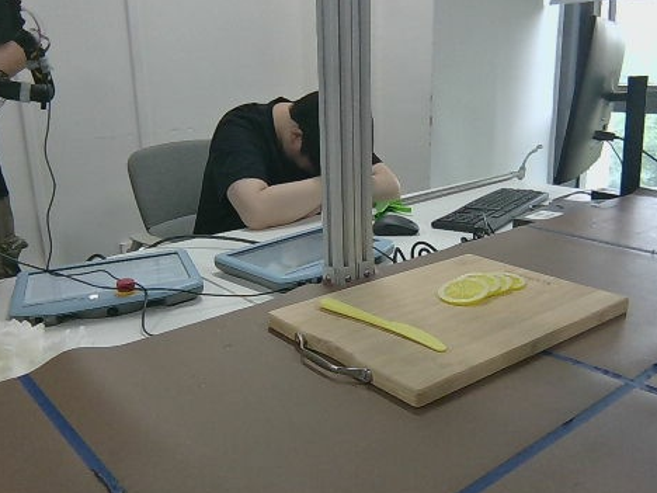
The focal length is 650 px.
Prompt: What depth would a depth sensor at the camera report for the surface at column 222, row 186? In meters, please.
Response: around 1.60 m

Prompt: Need depth of the surface at column 84, row 86 from the camera. In meters, please.
Response: around 2.46 m

Prompt: Camera distance of the surface at column 190, row 121? In meters, please.
Response: around 2.74 m

